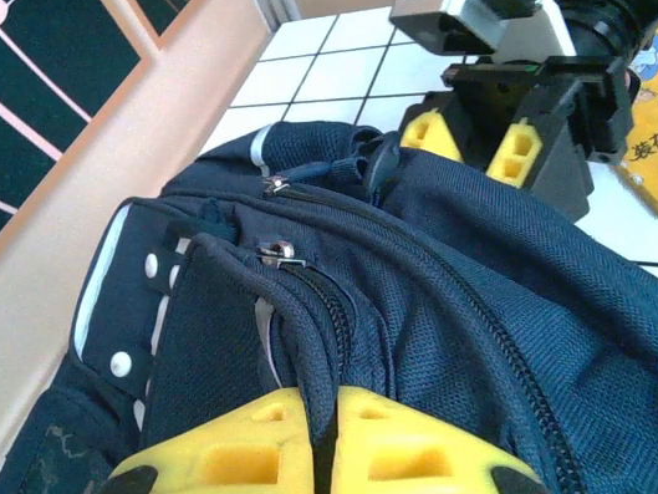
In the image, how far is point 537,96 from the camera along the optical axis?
22.9cm

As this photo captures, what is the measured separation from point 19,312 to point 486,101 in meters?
0.45

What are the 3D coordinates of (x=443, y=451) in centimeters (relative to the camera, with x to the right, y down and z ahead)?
(1.6, 2.9, 7.0)

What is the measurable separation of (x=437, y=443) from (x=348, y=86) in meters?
0.56

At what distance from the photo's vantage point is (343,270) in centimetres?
13.1

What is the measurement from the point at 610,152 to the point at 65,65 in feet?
1.60

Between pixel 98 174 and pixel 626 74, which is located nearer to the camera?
pixel 626 74

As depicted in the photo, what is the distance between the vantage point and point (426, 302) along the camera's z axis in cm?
11.8

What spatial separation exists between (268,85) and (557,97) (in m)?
0.49

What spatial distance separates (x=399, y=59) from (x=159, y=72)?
29.3 centimetres

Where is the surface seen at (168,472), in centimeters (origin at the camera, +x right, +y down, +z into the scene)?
(-2.1, 2.9, 6.3)

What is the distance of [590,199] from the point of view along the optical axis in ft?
1.27

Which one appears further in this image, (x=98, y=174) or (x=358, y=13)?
(x=358, y=13)

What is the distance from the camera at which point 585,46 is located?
0.24m

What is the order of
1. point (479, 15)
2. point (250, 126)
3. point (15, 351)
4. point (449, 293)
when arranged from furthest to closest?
1. point (250, 126)
2. point (15, 351)
3. point (479, 15)
4. point (449, 293)

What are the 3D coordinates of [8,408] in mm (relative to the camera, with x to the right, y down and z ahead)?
(-302, 153, 447)

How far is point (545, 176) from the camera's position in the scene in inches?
8.50

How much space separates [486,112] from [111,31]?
17.56 inches

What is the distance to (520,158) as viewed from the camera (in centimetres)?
22.1

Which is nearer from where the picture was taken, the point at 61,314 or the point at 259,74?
the point at 61,314

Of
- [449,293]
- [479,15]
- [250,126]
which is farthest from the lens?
[250,126]

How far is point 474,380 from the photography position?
0.10m

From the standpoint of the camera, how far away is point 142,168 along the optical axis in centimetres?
57.6
